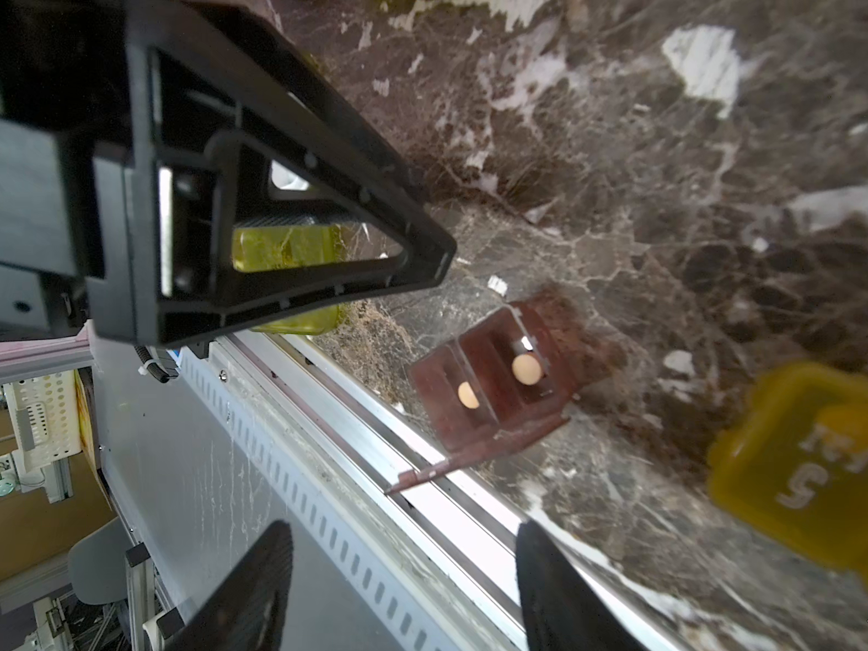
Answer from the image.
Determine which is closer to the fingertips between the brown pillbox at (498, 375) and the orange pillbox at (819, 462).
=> brown pillbox
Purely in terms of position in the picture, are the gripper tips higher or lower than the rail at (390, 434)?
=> Lower.
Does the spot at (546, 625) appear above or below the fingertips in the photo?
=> Below.
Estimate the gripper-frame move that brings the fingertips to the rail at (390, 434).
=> 0.6 cm to the left, 5.2 cm down, 9.7 cm forward.
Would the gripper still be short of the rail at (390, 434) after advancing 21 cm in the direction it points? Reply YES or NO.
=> NO.
